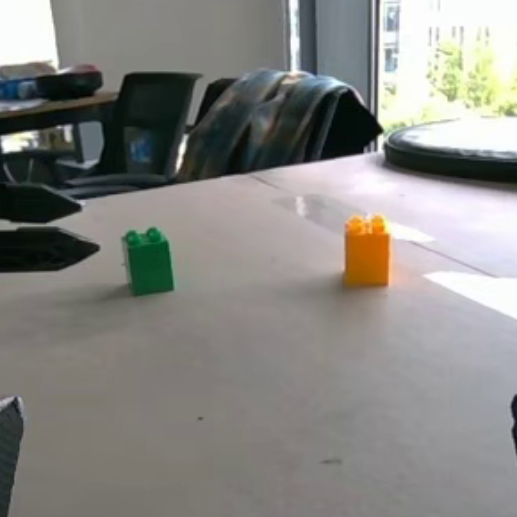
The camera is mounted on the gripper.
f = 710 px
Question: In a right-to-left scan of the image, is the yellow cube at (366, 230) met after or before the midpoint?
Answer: before

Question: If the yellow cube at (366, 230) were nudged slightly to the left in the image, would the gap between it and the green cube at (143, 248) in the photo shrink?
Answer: yes

